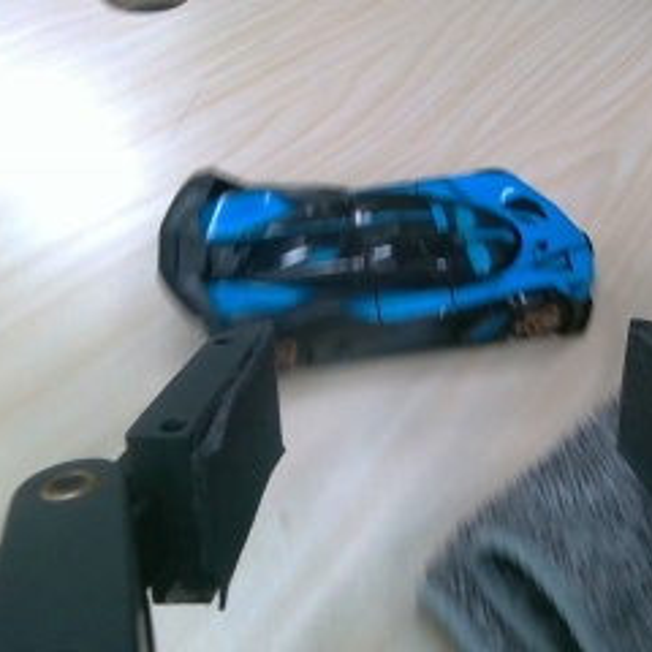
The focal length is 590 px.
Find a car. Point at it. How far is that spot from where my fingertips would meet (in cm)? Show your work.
Where the fingertips would meet: pixel (444, 365), depth ≈ 11.4 cm
Car: pixel (384, 267), depth ≈ 19.2 cm
Forward = object depth − fingertip depth = 19.2 − 11.4 = 7.8 cm
Right of the fingertips ≈ -1.3 cm
Down from the fingertips ≈ -2.7 cm
Distance = √(forward² + right² + down²) = √(7.8² + (-1.3)² + (-2.7)²) = 8.4 cm
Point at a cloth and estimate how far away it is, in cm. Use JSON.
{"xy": [577, 571], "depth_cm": 15.9}
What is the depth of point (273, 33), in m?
0.325
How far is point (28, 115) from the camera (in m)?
0.268
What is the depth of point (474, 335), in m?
0.202
